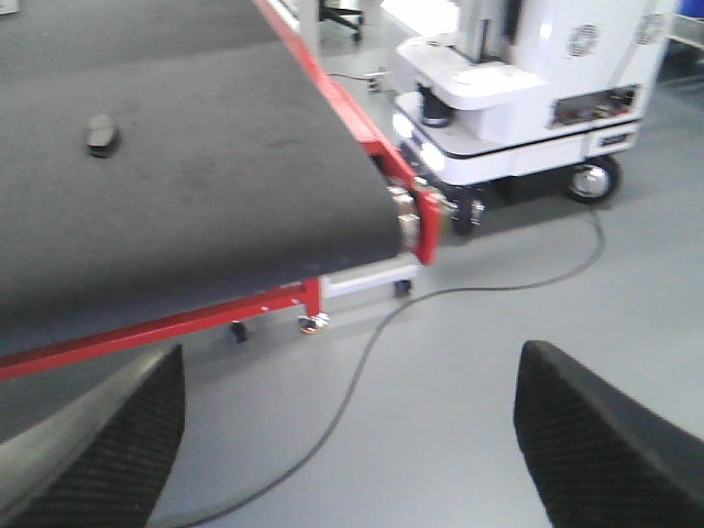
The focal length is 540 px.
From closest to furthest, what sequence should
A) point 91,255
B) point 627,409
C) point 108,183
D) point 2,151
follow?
point 627,409 < point 91,255 < point 108,183 < point 2,151

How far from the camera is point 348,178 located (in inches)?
26.06

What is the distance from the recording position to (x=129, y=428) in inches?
3.62

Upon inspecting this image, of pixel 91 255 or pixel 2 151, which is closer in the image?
pixel 91 255

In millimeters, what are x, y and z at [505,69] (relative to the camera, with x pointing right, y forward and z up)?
(458, 1635, 529)

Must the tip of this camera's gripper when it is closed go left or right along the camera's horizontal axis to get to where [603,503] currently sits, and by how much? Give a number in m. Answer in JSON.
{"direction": "right", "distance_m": 0.040}

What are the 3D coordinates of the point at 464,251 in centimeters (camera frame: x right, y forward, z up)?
(37.5, 180.9, -1.6)

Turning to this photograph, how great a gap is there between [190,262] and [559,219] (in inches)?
64.64

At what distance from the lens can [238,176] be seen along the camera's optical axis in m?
0.659

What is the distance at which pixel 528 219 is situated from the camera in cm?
193.7

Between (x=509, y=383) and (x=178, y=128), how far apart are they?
3.384 feet

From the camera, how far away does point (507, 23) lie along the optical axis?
1.609 m

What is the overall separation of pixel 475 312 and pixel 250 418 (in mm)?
695

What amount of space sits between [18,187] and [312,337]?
991 mm

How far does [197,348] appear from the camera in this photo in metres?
1.500

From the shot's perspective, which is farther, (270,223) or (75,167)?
(75,167)

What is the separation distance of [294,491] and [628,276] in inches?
46.67

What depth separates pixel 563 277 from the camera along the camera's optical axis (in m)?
1.693

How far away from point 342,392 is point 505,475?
1.383ft

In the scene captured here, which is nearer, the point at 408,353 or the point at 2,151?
the point at 2,151

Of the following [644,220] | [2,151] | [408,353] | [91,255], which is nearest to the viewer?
[91,255]

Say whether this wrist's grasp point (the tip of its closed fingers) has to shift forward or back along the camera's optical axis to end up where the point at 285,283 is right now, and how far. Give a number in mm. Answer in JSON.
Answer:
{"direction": "forward", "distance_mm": 458}

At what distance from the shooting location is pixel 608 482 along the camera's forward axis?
85 millimetres

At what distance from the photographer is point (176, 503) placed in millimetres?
1159

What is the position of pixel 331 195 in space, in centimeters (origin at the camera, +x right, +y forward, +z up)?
(-2.4, 63.8, 6.0)

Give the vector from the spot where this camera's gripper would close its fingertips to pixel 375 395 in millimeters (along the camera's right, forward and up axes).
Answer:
(59, 1240, -342)

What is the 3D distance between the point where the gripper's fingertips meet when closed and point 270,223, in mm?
490
